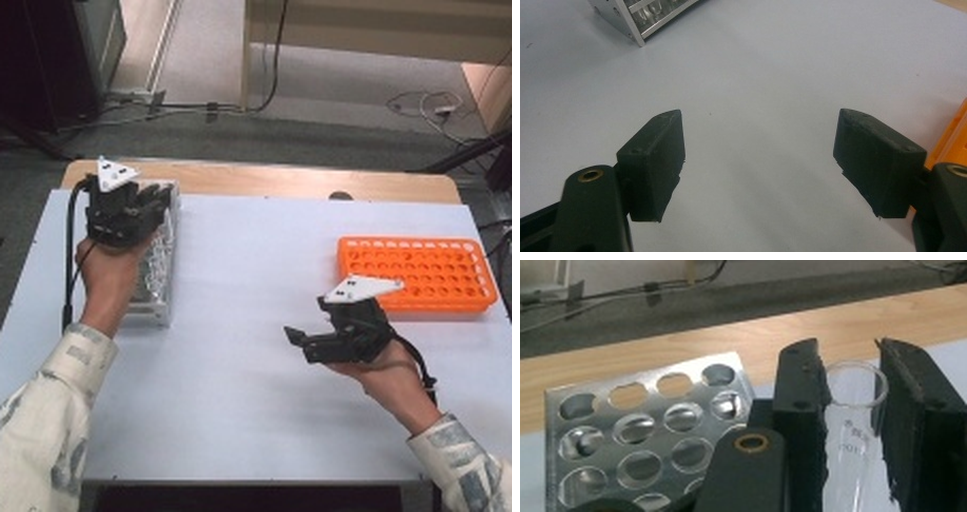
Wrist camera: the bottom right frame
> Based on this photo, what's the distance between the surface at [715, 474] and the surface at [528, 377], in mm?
357 millimetres
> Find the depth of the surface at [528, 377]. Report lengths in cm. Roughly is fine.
38 centimetres
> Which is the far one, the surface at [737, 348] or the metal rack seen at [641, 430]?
the surface at [737, 348]
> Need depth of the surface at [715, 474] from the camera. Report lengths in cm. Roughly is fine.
7 centimetres
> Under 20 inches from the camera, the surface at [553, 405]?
yes
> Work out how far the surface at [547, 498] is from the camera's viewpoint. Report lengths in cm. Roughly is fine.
20 centimetres
